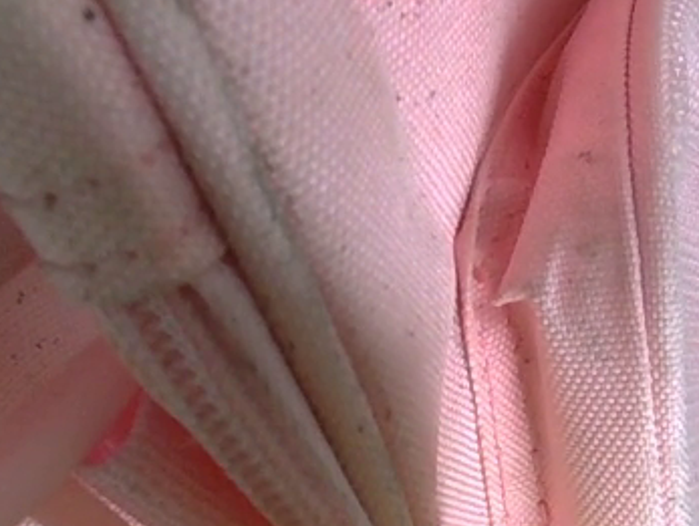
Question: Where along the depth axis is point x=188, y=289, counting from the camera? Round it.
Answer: 5 cm.

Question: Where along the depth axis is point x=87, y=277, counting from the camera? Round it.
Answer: 5 cm.

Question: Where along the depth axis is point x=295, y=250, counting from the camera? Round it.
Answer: 6 cm.

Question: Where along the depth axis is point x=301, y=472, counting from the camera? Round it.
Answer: 6 cm.

